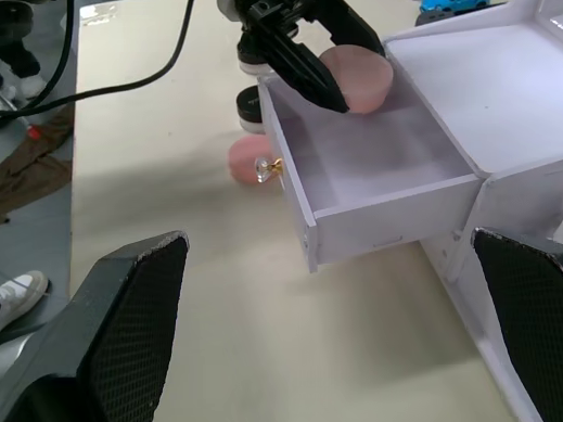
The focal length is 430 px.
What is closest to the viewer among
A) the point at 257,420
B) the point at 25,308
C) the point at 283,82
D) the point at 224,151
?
the point at 257,420

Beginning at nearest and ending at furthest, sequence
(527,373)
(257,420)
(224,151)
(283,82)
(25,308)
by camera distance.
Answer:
1. (527,373)
2. (257,420)
3. (283,82)
4. (224,151)
5. (25,308)

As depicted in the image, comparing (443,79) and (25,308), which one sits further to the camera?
(25,308)

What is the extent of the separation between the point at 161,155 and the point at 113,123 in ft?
0.293

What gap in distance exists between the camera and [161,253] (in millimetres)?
86

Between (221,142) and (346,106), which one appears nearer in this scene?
(346,106)

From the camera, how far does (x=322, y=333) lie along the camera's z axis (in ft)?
1.012

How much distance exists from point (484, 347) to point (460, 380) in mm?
27

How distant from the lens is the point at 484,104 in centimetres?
27.3

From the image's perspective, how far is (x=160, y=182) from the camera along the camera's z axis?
1.371 ft

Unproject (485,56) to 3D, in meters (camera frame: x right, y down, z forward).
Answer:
(0.151, -0.114, 0.309)

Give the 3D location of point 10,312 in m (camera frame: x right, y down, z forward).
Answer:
(-0.715, 0.269, 1.142)

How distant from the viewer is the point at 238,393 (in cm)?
28.7

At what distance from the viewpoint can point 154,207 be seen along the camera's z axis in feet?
1.307

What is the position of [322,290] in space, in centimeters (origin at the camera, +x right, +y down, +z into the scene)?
(3.2, 6.1, 33.1)

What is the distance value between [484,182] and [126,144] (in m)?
0.363

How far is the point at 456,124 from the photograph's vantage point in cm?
26.3

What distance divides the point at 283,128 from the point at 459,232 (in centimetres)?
15.2

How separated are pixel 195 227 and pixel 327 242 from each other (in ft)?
0.553

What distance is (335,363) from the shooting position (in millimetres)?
294

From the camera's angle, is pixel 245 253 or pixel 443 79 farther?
pixel 245 253

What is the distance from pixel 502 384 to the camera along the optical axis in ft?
0.876

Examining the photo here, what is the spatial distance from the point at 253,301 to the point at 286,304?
26 millimetres
